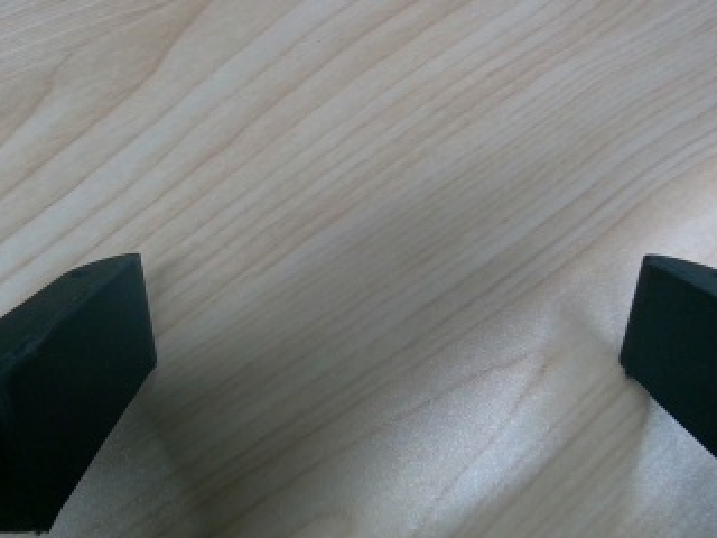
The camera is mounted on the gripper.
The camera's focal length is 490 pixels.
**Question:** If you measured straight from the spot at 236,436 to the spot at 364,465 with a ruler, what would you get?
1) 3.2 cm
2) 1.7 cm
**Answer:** 1)

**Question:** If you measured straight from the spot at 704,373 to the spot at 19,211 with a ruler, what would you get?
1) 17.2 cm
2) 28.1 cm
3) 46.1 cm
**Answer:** 1)

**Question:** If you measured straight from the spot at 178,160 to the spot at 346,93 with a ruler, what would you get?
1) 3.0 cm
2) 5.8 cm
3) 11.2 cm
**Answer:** 2)

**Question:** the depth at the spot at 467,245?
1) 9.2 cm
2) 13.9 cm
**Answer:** 2)

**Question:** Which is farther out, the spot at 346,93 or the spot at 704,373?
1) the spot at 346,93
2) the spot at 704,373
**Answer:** 1)

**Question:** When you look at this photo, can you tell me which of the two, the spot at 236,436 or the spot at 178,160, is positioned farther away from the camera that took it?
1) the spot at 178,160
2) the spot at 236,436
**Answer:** 1)

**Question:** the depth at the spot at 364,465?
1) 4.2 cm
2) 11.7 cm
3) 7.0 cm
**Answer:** 2)

